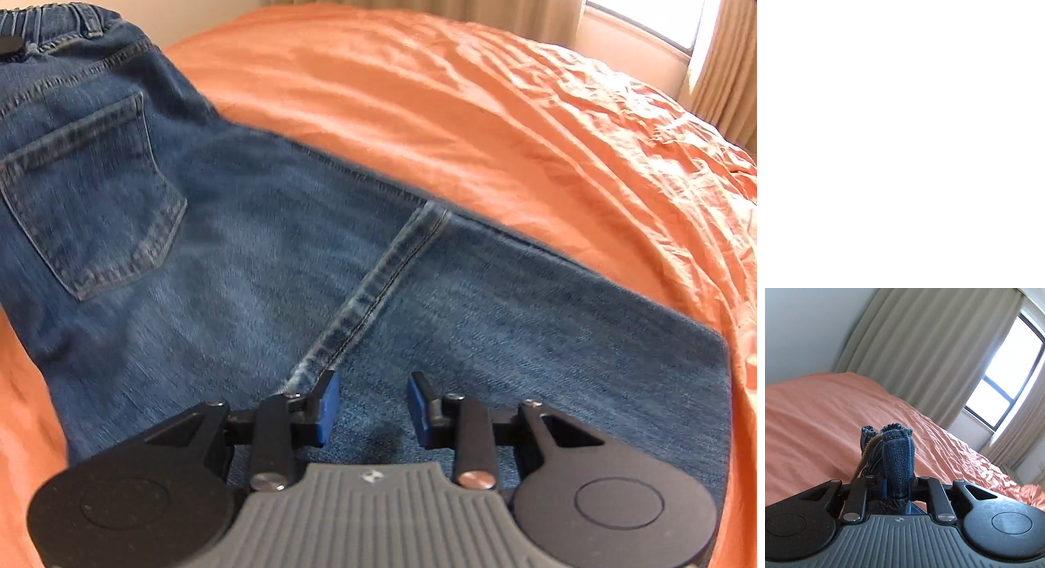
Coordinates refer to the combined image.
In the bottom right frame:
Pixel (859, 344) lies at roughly 1.56 meters from the camera.
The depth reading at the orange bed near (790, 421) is 0.36 meters.
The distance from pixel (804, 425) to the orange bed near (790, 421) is 0.04 meters.
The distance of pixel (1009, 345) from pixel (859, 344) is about 1.81 meters.
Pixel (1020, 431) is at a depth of 1.67 meters.
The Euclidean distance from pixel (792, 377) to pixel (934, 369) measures 1.33 meters.
